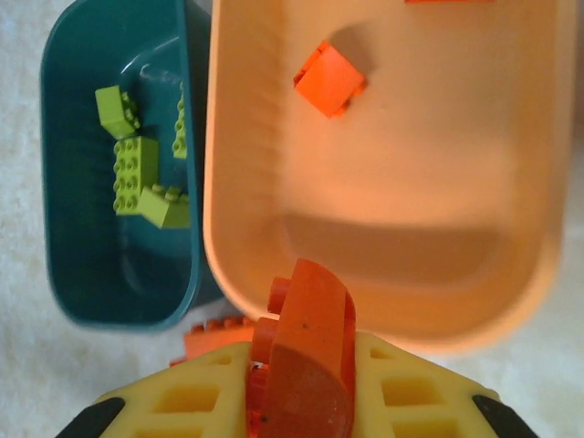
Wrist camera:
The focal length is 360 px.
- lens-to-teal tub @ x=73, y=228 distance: 0.297 m
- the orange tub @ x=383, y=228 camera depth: 0.216 m
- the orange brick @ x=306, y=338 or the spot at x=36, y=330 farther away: the spot at x=36, y=330
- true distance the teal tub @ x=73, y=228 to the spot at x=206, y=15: 0.199 m
